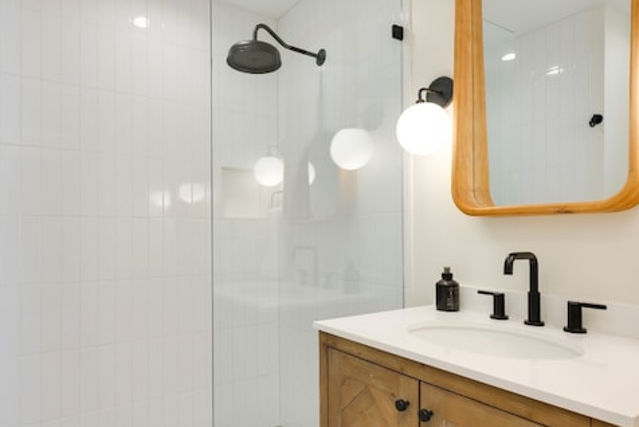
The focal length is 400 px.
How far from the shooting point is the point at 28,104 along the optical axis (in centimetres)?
174

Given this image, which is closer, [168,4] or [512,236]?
[512,236]

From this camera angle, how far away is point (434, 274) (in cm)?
167

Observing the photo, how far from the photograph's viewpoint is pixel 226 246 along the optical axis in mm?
1452

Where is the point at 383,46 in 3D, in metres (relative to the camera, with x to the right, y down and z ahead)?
(0.27, -0.72, 1.82)

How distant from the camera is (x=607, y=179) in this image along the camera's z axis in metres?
1.22

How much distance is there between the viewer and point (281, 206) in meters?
1.55

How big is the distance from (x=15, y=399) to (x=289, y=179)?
157cm

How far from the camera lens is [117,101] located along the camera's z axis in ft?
6.48

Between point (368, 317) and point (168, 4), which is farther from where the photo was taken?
point (168, 4)

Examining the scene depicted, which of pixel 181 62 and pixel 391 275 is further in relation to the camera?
pixel 181 62

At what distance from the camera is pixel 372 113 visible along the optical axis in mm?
1770

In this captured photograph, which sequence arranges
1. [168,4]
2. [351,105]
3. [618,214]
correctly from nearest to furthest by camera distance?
[618,214] < [351,105] < [168,4]

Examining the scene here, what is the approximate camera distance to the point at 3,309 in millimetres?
1645

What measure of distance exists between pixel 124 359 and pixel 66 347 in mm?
276

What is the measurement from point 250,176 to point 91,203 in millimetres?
941

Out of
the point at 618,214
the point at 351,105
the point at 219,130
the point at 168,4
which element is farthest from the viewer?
the point at 168,4

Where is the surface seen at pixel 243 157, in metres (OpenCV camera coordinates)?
(-0.28, -0.20, 1.47)

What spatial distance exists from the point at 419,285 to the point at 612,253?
69 centimetres

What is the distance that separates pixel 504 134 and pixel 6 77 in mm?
2063

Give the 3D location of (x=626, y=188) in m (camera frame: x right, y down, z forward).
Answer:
(0.80, -0.06, 1.15)

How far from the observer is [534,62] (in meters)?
1.41

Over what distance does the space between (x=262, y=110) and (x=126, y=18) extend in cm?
112
